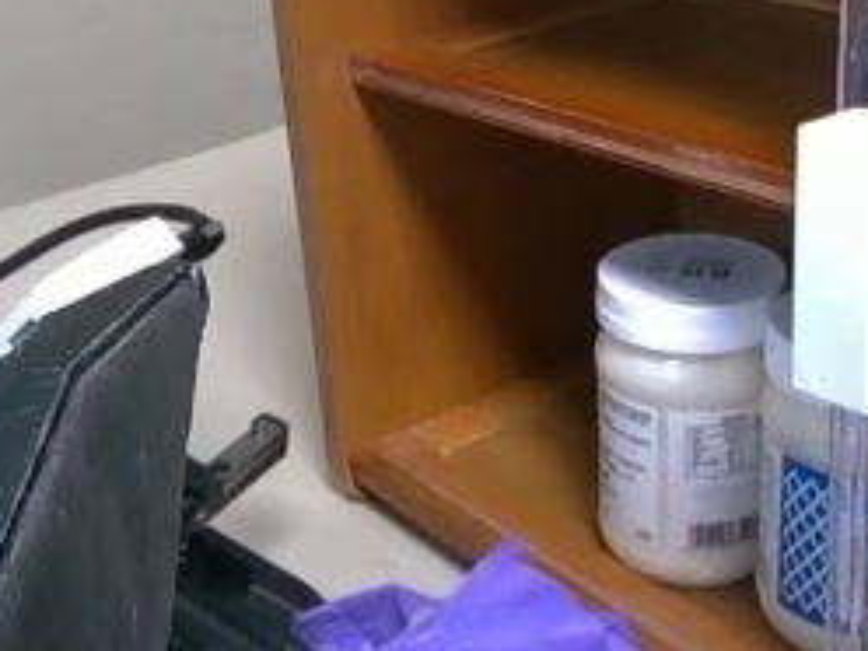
[request] Before I go further, how long is the bottle at pixel (684, 299)?
A. 17.7 cm
B. 9.3 cm
[reply] B. 9.3 cm
[request] Ignore everything else; how wide is the bottle at pixel (684, 299)?
A. 4.2 cm
B. 16.0 cm
C. 2.2 cm
D. 8.2 cm
[reply] A. 4.2 cm
[request] the depth at the bottle at pixel (684, 299)?
A. 35.3 cm
B. 24.6 cm
[reply] A. 35.3 cm
